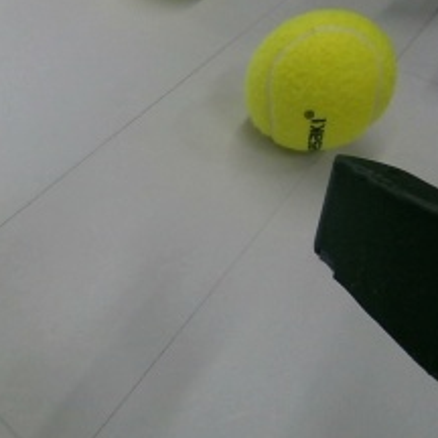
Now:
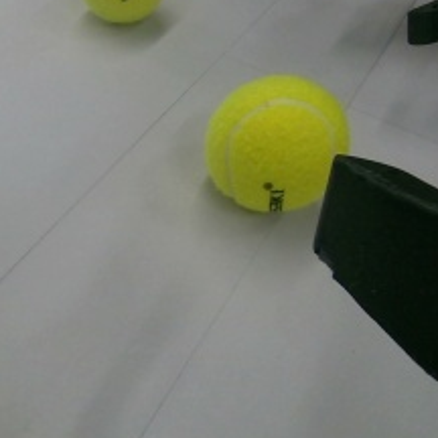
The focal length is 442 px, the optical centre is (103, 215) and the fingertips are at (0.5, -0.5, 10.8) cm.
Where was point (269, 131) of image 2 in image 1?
[313, 56]
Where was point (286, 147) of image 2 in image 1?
[331, 71]
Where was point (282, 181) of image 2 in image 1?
[325, 109]
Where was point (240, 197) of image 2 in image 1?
[278, 133]
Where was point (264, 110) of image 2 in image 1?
[310, 36]
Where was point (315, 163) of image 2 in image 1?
[359, 90]
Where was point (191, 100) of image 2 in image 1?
[231, 53]
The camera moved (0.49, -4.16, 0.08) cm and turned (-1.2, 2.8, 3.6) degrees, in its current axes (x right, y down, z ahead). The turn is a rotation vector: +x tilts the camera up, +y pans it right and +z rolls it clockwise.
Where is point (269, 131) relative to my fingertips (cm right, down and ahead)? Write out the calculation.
Same point in image 1: (313, 56)
Lens distortion: small
Without the rotation = (313, 56) rotated by (1.2, -2.8, -3.6) degrees = (278, 37)
Shift in y = 37 - 131 = -94 px
Pixels from centre = 37 - 215 = -178 px
Depth = (focal length * move down - pixels from centre * move ahead) / shift = (442 * (-4.16) - (-178) * 0.08) / (-94) = (-1838.72 - (-14.24)) / (-94) = -1824.48 / (-94) = 19.4 cm
Right of the camera = (x - centre x) * depth / focal length = (269 - 103) * 19.4 / 442 = 7.3 cm
Down from the camera = (y - centre y) * depth / focal length = (131 - 215) * 19.4 / 442 = -3.7 cm
Offset = (right, down, depth) - fingertips = (7.3, -3.7, 19.4) - (0.5, -0.5, 10.8) = (6.8, -3.2, 8.6) cm
Is that point where the fingertips would close? no
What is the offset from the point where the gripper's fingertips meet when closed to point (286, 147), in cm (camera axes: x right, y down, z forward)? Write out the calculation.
Same point in image 1: (331, 71)
Lens distortion: small
Without the rotation = (331, 71) rotated by (1.2, -2.8, -3.6) degrees = (296, 51)
Shift in y = 51 - 147 = -96 px
Pixels from centre = 51 - 215 = -164 px
Depth = (focal length * move down - pixels from centre * move ahead) / shift = (442 * (-4.16) - (-164) * 0.08) / (-96) = (-1838.72 - (-13.12)) / (-96) = -1825.6 / (-96) = 19.0 cm
Right of the camera = (x - centre x) * depth / focal length = (286 - 103) * 19.0 / 442 = 7.9 cm
Down from the camera = (y - centre y) * depth / focal length = (147 - 215) * 19.0 / 442 = -2.9 cm
Offset = (right, down, depth) - fingertips = (7.9, -2.9, 19.0) - (0.5, -0.5, 10.8) = (7.4, -2.4, 8.2) cm
Is that point where the fingertips would close? no
